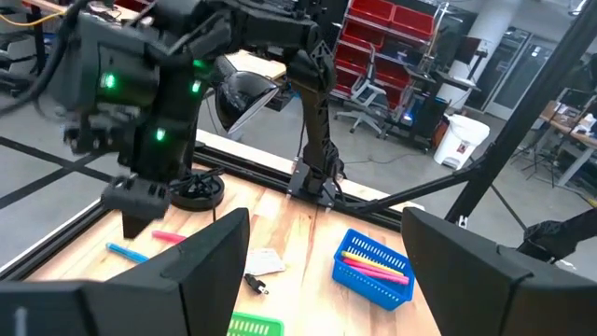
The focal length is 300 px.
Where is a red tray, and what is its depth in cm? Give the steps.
Location: (411, 22)
Opposite edges: (392, 15), (432, 29)
Size in the image = √((432 - 392)² + (29 - 15)²) = 42 px
Real size ≈ 54.1 cm
Depth = focal length · real size / size in the image = 300 · 54.1 / 42 = 386.4 cm
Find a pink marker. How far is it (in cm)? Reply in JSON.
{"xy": [156, 233], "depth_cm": 55.1}
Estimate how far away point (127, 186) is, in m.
0.276
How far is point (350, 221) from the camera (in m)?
0.772
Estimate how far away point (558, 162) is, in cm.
457.7
